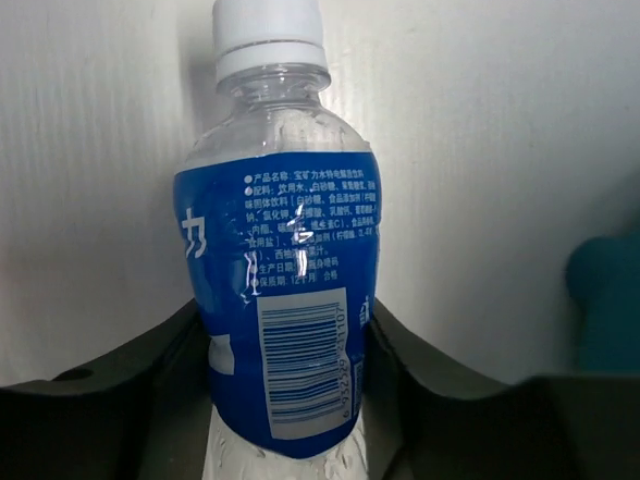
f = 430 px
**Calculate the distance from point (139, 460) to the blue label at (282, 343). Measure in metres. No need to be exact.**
0.04m

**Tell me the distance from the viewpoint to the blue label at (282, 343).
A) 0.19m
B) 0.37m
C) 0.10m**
C

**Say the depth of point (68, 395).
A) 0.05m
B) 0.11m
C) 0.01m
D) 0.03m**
A

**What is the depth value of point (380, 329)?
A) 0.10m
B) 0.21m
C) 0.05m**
A

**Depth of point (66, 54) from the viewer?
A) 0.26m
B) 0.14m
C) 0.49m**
B

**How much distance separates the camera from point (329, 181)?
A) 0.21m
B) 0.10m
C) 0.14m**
B

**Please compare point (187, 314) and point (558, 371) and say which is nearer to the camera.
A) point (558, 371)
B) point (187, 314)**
B

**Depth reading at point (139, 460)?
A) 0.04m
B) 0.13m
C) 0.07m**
C

